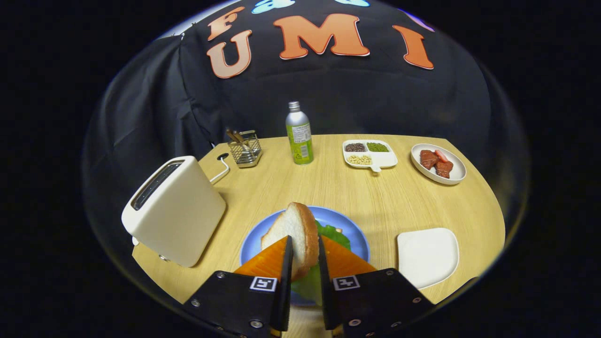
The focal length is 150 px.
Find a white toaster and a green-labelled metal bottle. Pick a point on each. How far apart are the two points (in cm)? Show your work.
White toaster: at (184, 215), depth ~ 20.1 cm
Green-labelled metal bottle: at (297, 120), depth ~ 37.5 cm
Gap across the image ~ 31.0 cm
Depth gap = 37.5 - 20.1 = 17.4 cm
Total distance = sqrt(gap across the image**2 + depth gap**2) = sqrt(31.0**2 + 17.4**2) = 35.5 cm
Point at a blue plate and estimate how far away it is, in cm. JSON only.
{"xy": [328, 217], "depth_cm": 27.1}
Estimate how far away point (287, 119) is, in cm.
38.5
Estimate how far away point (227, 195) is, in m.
0.383
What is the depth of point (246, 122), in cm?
76.9
